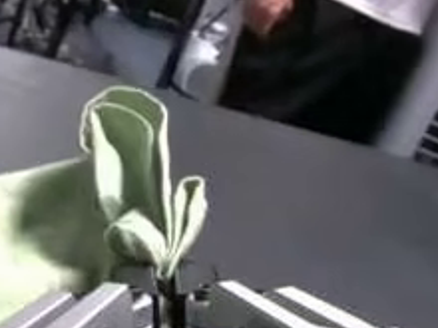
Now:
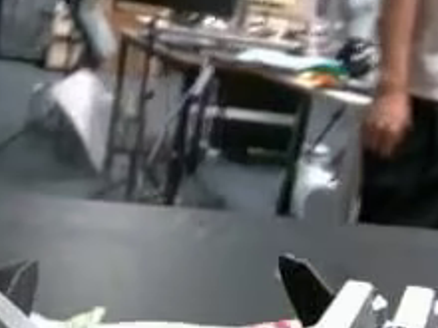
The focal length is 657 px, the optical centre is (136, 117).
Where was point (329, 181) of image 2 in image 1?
[214, 58]
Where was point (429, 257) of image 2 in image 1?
[256, 145]
